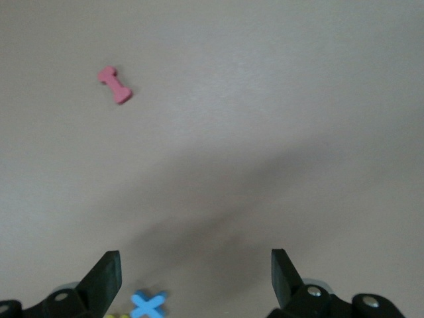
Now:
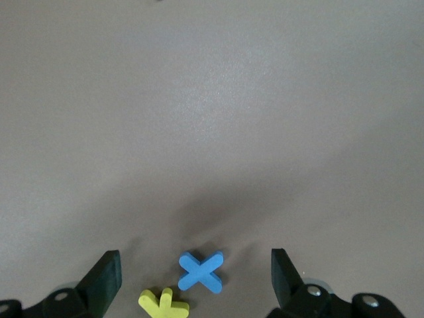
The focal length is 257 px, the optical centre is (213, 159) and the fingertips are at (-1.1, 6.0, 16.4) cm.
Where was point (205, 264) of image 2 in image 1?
[150, 301]
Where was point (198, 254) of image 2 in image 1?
[148, 292]
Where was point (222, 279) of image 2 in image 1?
[165, 312]
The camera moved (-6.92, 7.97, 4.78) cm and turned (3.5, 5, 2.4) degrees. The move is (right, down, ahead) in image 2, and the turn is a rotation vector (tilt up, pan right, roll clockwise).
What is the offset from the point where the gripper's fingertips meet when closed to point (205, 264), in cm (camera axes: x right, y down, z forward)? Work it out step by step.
Same point in image 1: (150, 301)
Lens distortion: small
Without the rotation = (150, 301) rotated by (-3.5, -5, -2.4) degrees = (130, 329)
Disparity in x = 130 − 205 = -75 px
Pixels from centre = 130 − 213 = -83 px
Depth = (focal length × move right − pixels from centre × move ahead) ÷ disparity = (257 × (-6.92) − (-83) × 4.78) ÷ (-75) = (-1778.44 − (-396.74)) ÷ (-75) = -1381.7 ÷ (-75) = 18.4 cm
Right of the camera = (x − centre x) × depth ÷ focal length = (205 − 213) × 18.4 ÷ 257 = -0.6 cm
Down from the camera = (y − centre y) × depth ÷ focal length = (264 − 159) × 18.4 ÷ 257 = 7.5 cm
From the fingertips = (right, down, depth) − fingertips = (-0.6, 7.5, 18.4) − (-1.1, 6.0, 16.4) = (0.5, 1.5, 2.0) cm
Between the fingers? no
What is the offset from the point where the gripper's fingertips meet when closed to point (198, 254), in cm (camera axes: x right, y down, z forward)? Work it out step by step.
Same point in image 1: (148, 292)
Lens distortion: small
Without the rotation = (148, 292) rotated by (-3.5, -5, -2.4) degrees = (127, 320)
Disparity in x = 127 − 198 = -71 px
Pixels from centre = 127 − 213 = -86 px
Depth = (focal length × move right − pixels from centre × move ahead) ÷ disparity = (257 × (-6.92) − (-86) × 4.78) ÷ (-71) = (-1778.44 − (-411.08)) ÷ (-71) = -1367.36 ÷ (-71) = 19.3 cm
Right of the camera = (x − centre x) × depth ÷ focal length = (198 − 213) × 19.3 ÷ 257 = -1.1 cm
Down from the camera = (y − centre y) × depth ÷ focal length = (254 − 159) × 19.3 ÷ 257 = 7.1 cm
From the fingertips = (right, down, depth) − fingertips = (-1.1, 7.1, 19.3) − (-1.1, 6.0, 16.4) = (0.0, 1.1, 2.9) cm
Between the fingers? no
